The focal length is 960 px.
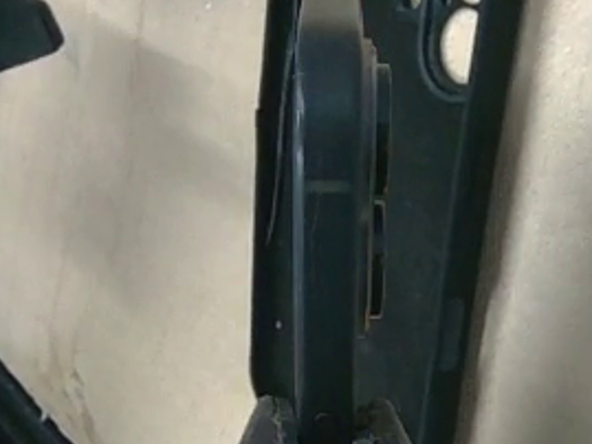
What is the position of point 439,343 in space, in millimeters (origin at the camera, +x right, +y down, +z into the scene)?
(34, 30, 226)

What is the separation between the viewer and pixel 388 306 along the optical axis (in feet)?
0.800

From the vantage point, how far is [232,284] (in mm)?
311

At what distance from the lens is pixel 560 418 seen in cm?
20.9

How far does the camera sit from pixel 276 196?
281 mm

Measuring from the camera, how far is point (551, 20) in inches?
7.87

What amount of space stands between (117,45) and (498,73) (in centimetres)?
17.9

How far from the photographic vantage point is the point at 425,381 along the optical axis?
23.1 cm

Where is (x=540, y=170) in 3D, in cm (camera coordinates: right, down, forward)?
(5.3, -1.1, 20.6)

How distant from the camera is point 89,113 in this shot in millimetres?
373

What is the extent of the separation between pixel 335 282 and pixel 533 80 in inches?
4.38

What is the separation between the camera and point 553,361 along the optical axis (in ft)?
0.686

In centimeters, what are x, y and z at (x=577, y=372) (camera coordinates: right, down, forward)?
(6.2, 3.3, 20.4)

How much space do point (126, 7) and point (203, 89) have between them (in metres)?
0.054

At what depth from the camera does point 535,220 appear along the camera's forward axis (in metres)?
0.209
